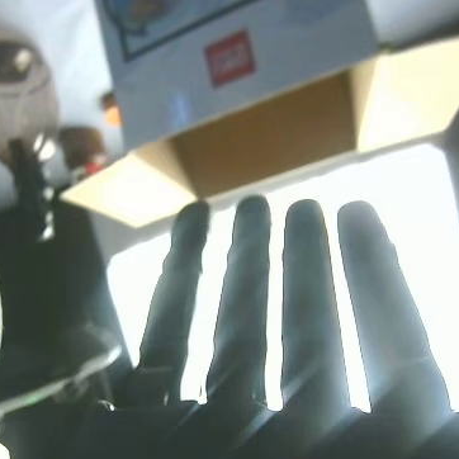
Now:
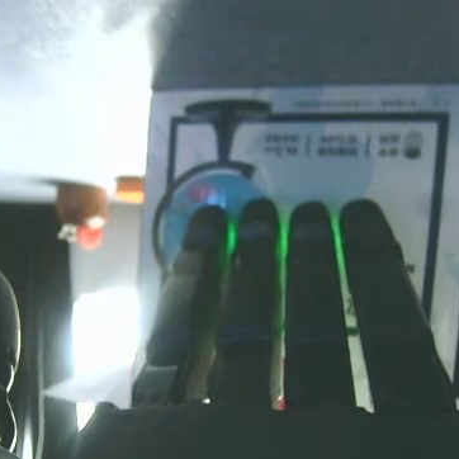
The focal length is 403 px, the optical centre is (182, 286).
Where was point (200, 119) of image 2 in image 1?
out of view
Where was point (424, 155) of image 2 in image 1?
out of view
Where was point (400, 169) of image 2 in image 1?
out of view
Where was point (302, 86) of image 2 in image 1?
out of view
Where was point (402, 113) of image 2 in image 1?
out of view
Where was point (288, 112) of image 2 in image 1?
out of view
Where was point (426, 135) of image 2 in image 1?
out of view
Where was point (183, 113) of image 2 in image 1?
out of view
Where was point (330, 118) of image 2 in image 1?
out of view
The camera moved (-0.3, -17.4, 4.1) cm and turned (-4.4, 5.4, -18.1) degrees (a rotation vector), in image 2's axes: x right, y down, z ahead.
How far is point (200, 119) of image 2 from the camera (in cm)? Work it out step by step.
Same point in image 1: out of view, so can't triangulate
Depth by eye ≈ 18.5 cm
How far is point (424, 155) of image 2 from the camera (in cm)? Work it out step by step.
Same point in image 1: out of view, so can't triangulate
Depth by eye ≈ 16.2 cm
